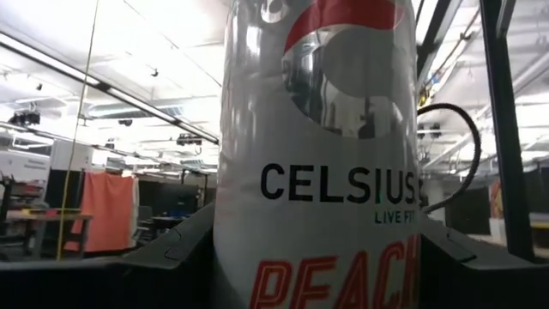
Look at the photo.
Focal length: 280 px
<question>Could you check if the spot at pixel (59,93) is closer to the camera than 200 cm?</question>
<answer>No</answer>
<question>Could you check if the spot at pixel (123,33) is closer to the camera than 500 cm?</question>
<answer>Yes</answer>
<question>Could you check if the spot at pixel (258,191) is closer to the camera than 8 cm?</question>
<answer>Yes</answer>
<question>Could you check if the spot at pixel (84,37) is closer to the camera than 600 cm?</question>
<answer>Yes</answer>
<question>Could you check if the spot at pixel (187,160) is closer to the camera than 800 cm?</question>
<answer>Yes</answer>
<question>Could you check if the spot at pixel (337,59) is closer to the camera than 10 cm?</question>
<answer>Yes</answer>
